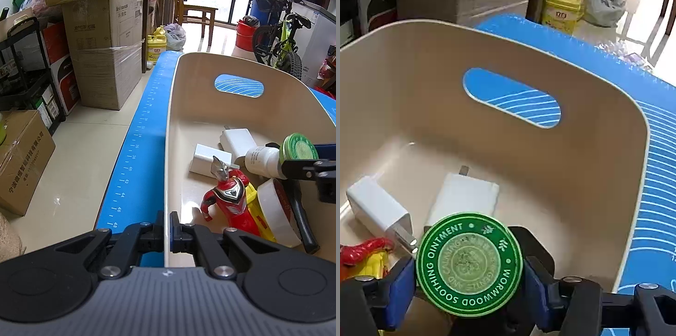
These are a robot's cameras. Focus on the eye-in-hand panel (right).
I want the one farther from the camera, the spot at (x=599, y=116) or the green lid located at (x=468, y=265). The spot at (x=599, y=116)
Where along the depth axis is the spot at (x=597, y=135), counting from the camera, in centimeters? 23.5cm
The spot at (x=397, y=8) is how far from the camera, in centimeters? 95.1cm
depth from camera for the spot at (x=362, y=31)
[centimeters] 95.0cm
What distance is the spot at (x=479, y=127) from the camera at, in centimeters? 28.4cm
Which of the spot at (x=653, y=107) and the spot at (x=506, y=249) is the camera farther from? The spot at (x=653, y=107)
